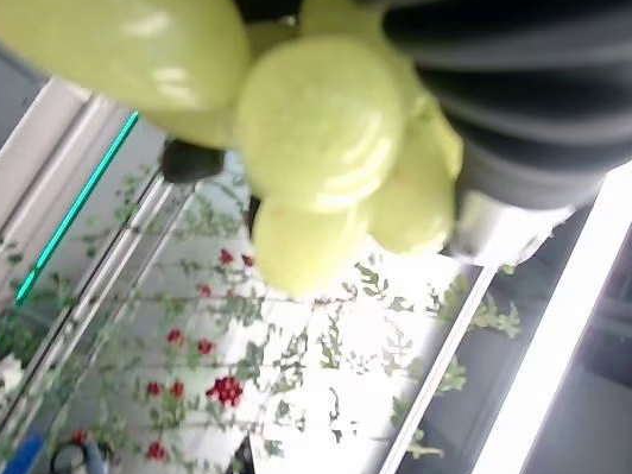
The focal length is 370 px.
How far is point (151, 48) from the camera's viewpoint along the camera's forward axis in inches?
2.42

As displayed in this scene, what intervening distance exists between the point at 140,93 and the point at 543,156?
74mm

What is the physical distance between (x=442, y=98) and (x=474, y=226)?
0.121 ft

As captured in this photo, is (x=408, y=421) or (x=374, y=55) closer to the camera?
(x=374, y=55)

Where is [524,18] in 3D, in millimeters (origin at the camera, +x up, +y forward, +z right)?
(30, 52, 29)

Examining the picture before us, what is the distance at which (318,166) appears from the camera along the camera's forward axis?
0.066 metres

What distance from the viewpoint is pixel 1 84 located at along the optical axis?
1.877 ft

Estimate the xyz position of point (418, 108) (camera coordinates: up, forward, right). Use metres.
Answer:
(0.030, 0.087, 0.024)

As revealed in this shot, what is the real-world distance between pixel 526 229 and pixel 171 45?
0.281ft

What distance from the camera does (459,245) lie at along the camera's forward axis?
10.5 centimetres

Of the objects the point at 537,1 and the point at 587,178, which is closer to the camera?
the point at 537,1

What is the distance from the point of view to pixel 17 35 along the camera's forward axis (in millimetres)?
60

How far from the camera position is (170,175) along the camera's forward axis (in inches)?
4.72

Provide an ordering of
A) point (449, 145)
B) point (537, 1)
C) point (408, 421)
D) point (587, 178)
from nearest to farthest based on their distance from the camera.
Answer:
1. point (537, 1)
2. point (587, 178)
3. point (449, 145)
4. point (408, 421)

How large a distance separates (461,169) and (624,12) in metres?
0.043

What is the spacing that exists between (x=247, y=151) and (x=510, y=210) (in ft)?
0.196

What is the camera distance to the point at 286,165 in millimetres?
68

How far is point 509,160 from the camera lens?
0.072m

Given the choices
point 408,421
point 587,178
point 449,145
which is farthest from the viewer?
point 408,421

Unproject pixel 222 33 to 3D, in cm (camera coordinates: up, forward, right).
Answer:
(3.7, 6.8, -1.7)

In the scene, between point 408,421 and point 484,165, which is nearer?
point 484,165

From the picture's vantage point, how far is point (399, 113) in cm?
6.8

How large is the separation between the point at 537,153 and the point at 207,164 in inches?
3.53
